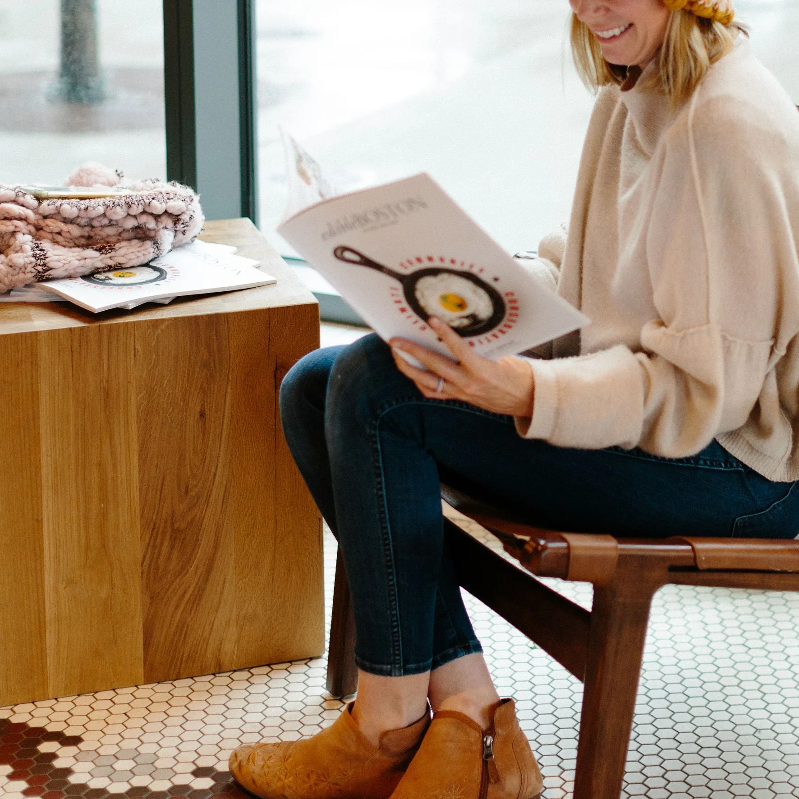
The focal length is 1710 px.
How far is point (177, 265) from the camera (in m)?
2.264
